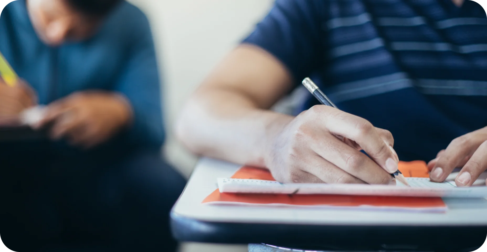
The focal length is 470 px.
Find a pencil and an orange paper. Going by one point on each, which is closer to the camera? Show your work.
Pencil: pixel (329, 103), depth ≈ 43.9 cm
Orange paper: pixel (328, 200), depth ≈ 36.6 cm
Depths: 36.6 < 43.9
Closer: orange paper
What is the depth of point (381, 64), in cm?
61.2
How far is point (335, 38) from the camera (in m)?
0.647
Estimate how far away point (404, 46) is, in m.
0.607
